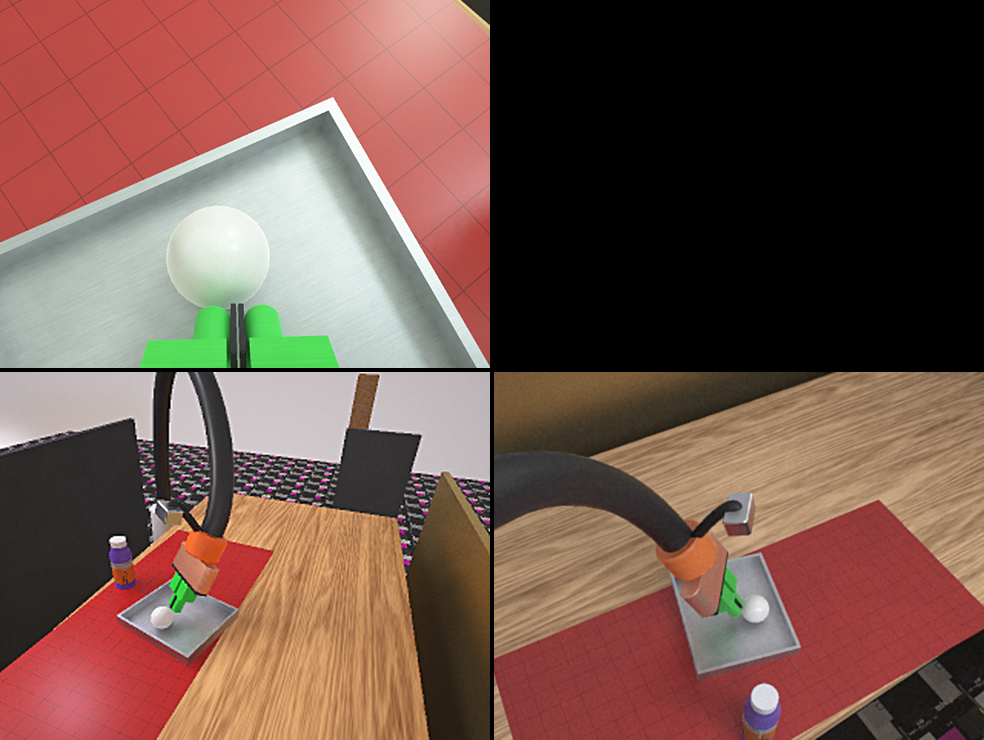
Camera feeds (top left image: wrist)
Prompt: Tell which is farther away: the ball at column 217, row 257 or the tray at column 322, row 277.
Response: The tray.

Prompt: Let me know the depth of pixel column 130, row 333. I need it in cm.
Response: 19.6 cm.

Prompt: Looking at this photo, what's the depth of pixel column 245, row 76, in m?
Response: 0.235 m.

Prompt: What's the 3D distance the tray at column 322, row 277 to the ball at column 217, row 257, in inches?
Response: 2.3 in.

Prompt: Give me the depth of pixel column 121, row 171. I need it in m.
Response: 0.219 m.

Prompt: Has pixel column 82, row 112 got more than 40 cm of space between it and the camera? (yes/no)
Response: No.

